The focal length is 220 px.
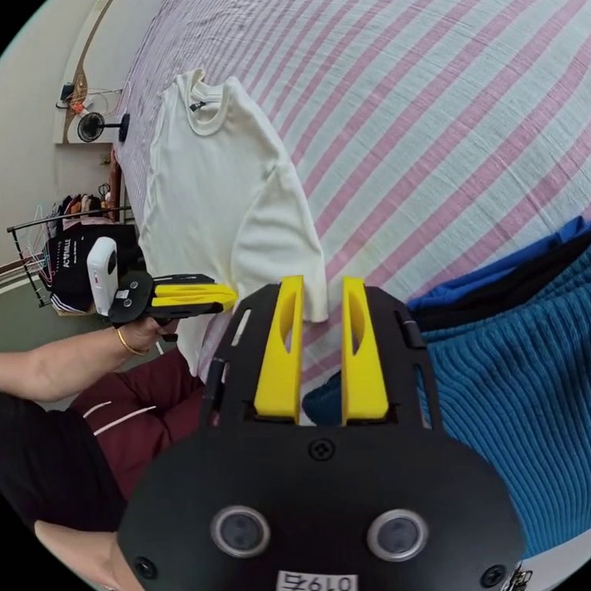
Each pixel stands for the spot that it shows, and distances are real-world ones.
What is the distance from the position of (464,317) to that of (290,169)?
20.4 centimetres

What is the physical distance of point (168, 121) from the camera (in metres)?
0.395

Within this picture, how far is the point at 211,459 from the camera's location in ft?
0.148

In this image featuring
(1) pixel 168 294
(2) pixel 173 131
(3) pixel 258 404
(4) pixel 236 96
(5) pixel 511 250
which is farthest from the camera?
(2) pixel 173 131

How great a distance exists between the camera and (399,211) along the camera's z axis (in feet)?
0.492

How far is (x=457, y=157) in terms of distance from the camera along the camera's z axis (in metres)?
0.107

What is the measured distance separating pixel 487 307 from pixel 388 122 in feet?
0.521

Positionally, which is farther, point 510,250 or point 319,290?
point 319,290

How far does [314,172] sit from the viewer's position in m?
0.192

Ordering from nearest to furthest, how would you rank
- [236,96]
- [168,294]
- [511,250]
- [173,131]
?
1. [511,250]
2. [236,96]
3. [168,294]
4. [173,131]

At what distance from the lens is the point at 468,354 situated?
8.1cm

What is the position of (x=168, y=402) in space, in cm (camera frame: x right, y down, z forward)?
(-44.5, 36.8, 64.1)

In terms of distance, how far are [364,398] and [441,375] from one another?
62mm

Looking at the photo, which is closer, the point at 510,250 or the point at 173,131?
the point at 510,250

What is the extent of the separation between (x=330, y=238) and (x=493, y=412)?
188mm

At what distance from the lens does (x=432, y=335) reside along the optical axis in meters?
0.112

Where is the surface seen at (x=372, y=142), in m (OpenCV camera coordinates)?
(0.061, -0.127, 0.145)

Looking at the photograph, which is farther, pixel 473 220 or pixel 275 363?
pixel 473 220

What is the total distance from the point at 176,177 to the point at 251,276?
32.4cm

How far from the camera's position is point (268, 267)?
0.255 m

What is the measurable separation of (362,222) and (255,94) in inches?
9.32

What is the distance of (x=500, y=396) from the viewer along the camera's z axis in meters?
0.073

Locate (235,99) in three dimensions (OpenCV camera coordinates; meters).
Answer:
(-0.086, -0.243, 0.203)
